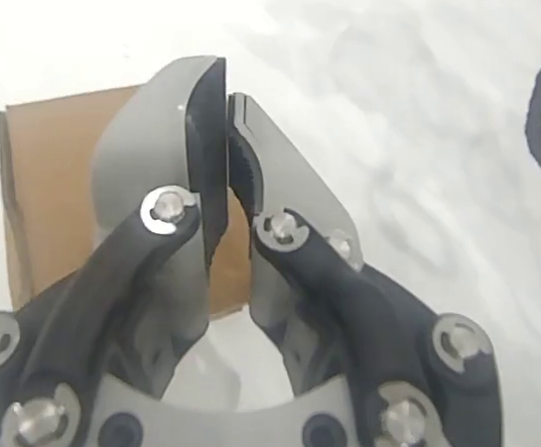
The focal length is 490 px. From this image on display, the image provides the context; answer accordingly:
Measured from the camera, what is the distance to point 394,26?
31.9cm

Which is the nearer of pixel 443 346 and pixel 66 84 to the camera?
pixel 443 346

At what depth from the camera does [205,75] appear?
4.24 inches

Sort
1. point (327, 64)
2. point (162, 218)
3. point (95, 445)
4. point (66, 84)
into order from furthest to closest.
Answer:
point (327, 64) → point (66, 84) → point (162, 218) → point (95, 445)

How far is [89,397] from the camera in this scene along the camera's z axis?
0.068m

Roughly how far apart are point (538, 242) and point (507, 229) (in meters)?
0.019

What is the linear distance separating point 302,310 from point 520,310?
223 millimetres

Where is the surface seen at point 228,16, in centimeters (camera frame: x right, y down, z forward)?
(-2.6, -13.0, 29.0)

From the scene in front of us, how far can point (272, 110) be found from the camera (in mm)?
276

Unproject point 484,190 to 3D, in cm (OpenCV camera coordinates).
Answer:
(12.4, -2.0, 29.2)

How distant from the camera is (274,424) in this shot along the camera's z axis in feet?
0.226

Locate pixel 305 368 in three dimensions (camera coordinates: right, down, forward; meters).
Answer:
(0.006, 0.025, 0.093)

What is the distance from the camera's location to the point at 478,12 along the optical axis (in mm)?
342

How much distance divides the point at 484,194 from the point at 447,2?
0.494 feet

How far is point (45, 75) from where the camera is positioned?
250 millimetres

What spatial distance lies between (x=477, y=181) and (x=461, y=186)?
0.44 inches

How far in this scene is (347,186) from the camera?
0.272 meters

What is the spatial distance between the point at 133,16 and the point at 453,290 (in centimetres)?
23.8

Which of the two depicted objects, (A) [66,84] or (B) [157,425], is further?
(A) [66,84]

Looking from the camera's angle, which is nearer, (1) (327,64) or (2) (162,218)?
(2) (162,218)

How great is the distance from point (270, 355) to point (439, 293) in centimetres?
9.3

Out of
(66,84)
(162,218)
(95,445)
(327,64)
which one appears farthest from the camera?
(327,64)

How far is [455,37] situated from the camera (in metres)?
0.328
